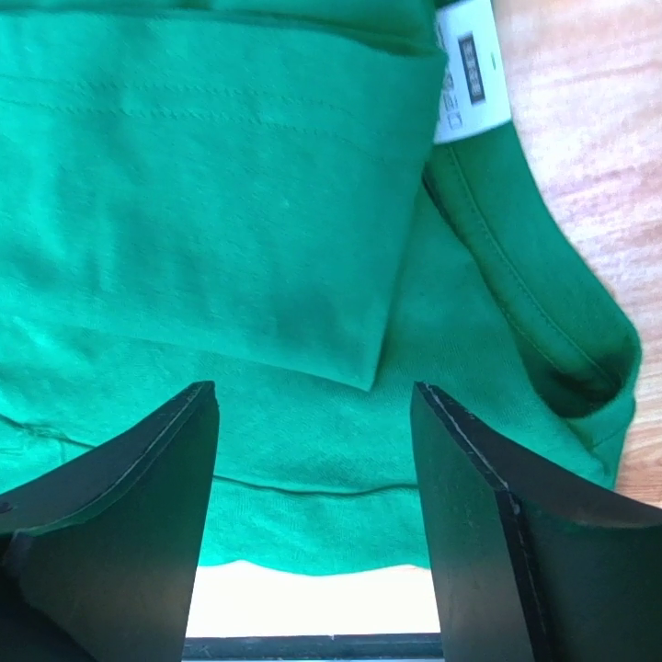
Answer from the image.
**If you had to point to where the green fabric located at (148,179) is, would you point left or right of centre?**
left

**To keep a napkin apart from the green fabric located at (148,179), which side of the photo, right or left, should it be placed on?**
right

